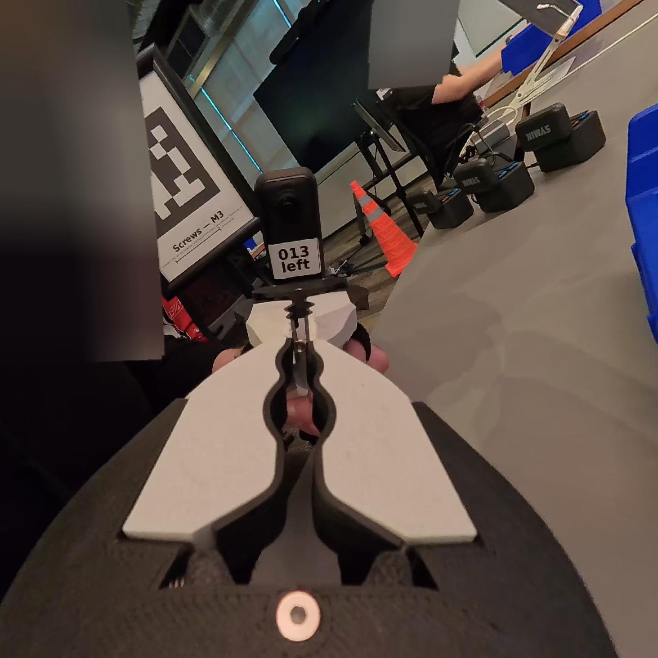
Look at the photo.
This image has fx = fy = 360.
Q1. Okay, the spot at pixel <293, 568> versus the spot at pixel <455, 206>: which one's closer to the camera? Tell me briefly.
A1. The spot at pixel <293, 568> is in front.

Q2. Report the depth value at the spot at pixel <185, 326>. A rough figure will do. Tell me briefly.
A2. 175 cm.

Q3. Which object lies further away from the lens, the spot at pixel <311, 141> or the spot at pixel <516, 431>? Tell me briefly.
A3. My answer is the spot at pixel <311, 141>.

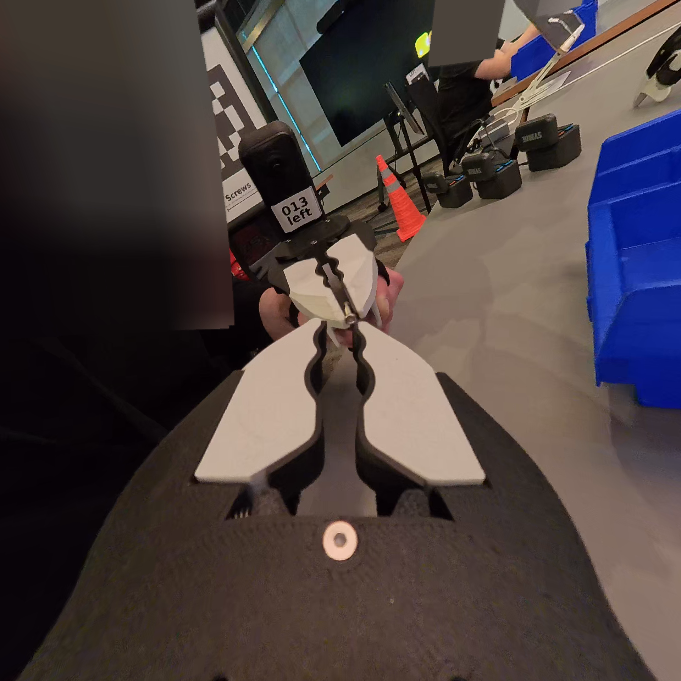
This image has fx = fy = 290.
Q4. Okay, the spot at pixel <626, 445> versus the spot at pixel <476, 330>: which one's closer to the camera? Tell me briefly.
A4. The spot at pixel <626, 445> is in front.

Q5. Report the depth value at the spot at pixel <136, 367>. A rough figure will do. Tell me briefly.
A5. 25 cm.

Q6. Which object lies further away from the lens, the spot at pixel <649, 409> or the spot at pixel <239, 382>? Tell me briefly.
A6. My answer is the spot at pixel <649, 409>.

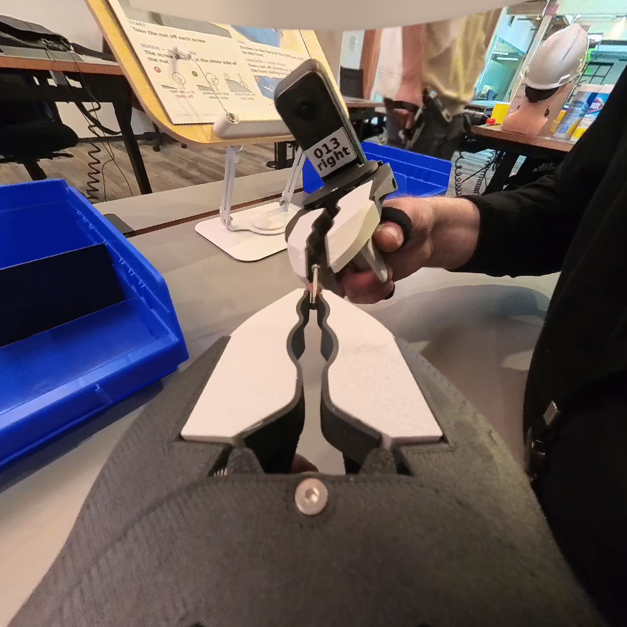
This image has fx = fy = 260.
Q7. Okay, the spot at pixel <592, 7> versus the spot at pixel <515, 21>: which one's closer to the camera? Tell me briefly.
A7. The spot at pixel <592, 7> is in front.

Q8. Report the depth value at the spot at pixel <121, 168>. A rough figure will do. Tell me briefly.
A8. 281 cm.

Q9. Which object lies further away from the lens, the spot at pixel <590, 430> or the spot at pixel <100, 571>? Tell me briefly.
A9. My answer is the spot at pixel <590, 430>.

